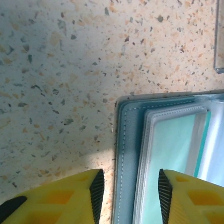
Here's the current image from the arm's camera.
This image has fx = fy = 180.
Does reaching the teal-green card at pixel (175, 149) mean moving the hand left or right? Easy: right.
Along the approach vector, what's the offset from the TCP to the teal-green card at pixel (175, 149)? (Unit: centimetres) Around 2.7 cm forward.
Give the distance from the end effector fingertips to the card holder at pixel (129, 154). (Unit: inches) 0.6 in from the fingertips.
